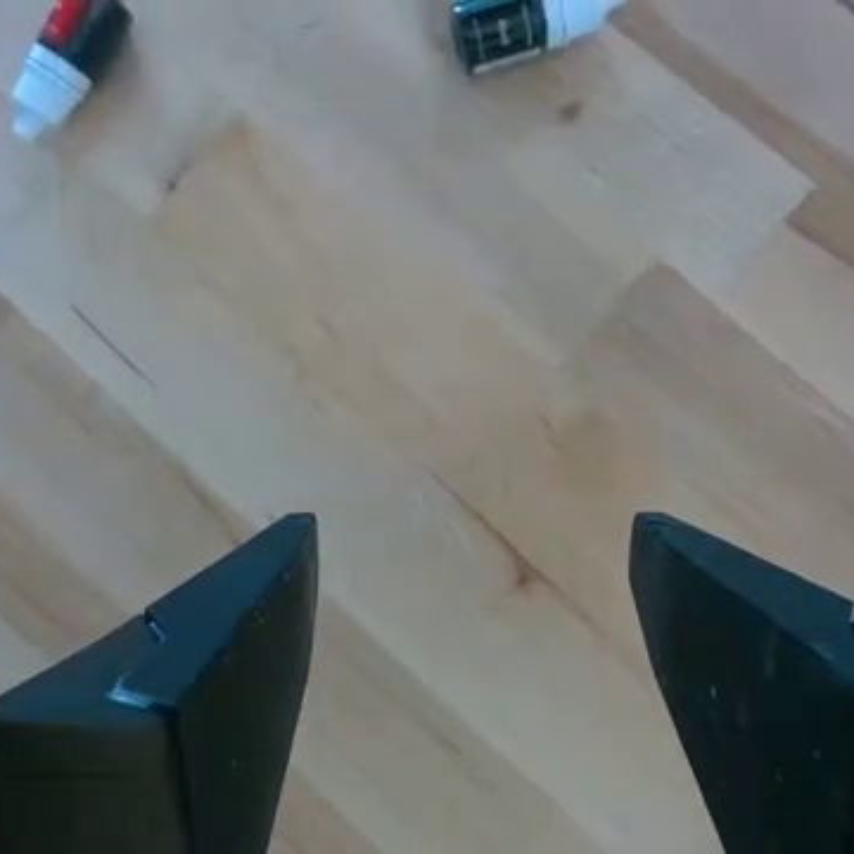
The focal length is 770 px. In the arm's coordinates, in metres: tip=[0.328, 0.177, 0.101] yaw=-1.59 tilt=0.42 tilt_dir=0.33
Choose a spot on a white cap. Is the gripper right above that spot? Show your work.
White cap: pixel (51, 91)
Where the gripper would land: (517, 502)
Offset right in the image ≈ -0.131 m
Offset up in the image ≈ 0.119 m
Image right, in the arm's axes = (cos(yaw), sin(yaw)) = (cos(-1.59), sin(-1.59)) = (-0.019, -1.000)
Image up, in the arm's axes = (-sin(yaw), cos(yaw)) = (1.000, -0.019)
Move = offset right · image right + offset up · image up = -0.131 · (-0.019, -1.000) + 0.119 · (1.000, -0.019) = (0.121, 0.129) m
Goal = tip + move = (0.328, 0.177) + (0.121, 0.129) = (0.449, 0.306) m
Distance to move = √(0.121² + 0.129²) = 0.177 m
Lined up (within 0.02 m)? 0.177 ≥ 0.02, so no
